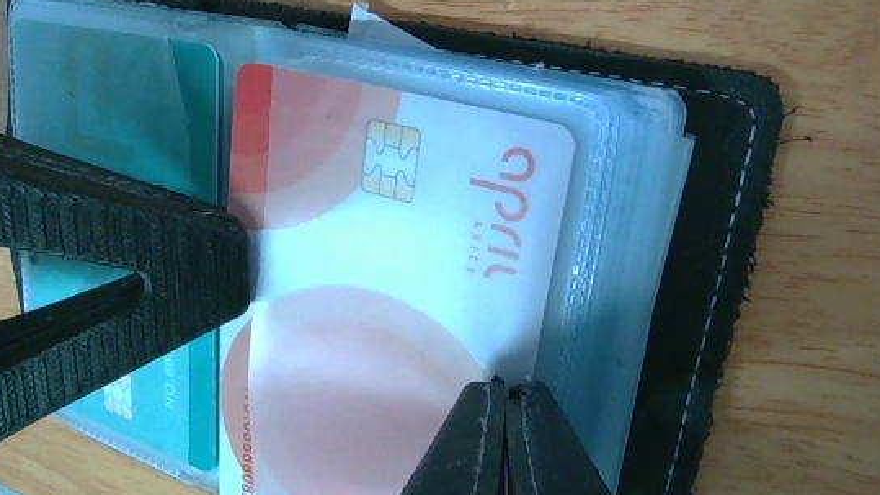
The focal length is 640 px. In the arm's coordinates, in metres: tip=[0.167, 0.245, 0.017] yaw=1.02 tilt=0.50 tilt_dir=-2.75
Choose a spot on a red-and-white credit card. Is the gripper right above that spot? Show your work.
Red-and-white credit card: pixel (410, 276)
Where the gripper would land: (533, 386)
Error right in the picture ≈ -0.014 m
Error up in the picture ≈ 0.021 m
Picture right, in the arm's axes = (cos(yaw), sin(yaw)) = (cos(1.02), sin(1.02)) = (0.523, 0.852)
Picture up, in the arm's axes = (-sin(yaw), cos(yaw)) = (-0.852, 0.523)
Move = error right * picture right + error up * picture up = -0.014 * (0.523, 0.852) + 0.021 * (-0.852, 0.523) = (-0.025, -0.001) m
Target = tip + move = (0.167, 0.245) + (-0.025, -0.001) = (0.142, 0.244) m
Distance to move = sqrt((-0.025)^2 + (-0.001)^2) = 0.025 m
Lined up (within 0.02 m)? 0.025 >= 0.02, so no
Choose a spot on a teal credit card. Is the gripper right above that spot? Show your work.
Teal credit card: pixel (106, 115)
Where the gripper would land: (533, 386)
Error right in the picture ≈ -0.082 m
Error up in the picture ≈ 0.044 m
Picture right, in the arm's axes = (cos(yaw), sin(yaw)) = (cos(1.02), sin(1.02)) = (0.523, 0.852)
Picture up, in the arm's axes = (-sin(yaw), cos(yaw)) = (-0.852, 0.523)
Move = error right * picture right + error up * picture up = -0.082 * (0.523, 0.852) + 0.044 * (-0.852, 0.523) = (-0.080, -0.047) m
Target = tip + move = (0.167, 0.245) + (-0.080, -0.047) = (0.087, 0.198) m
Distance to move = sqrt((-0.080)^2 + (-0.047)^2) = 0.093 m
Lined up (within 0.02 m)? 0.093 >= 0.02, so no
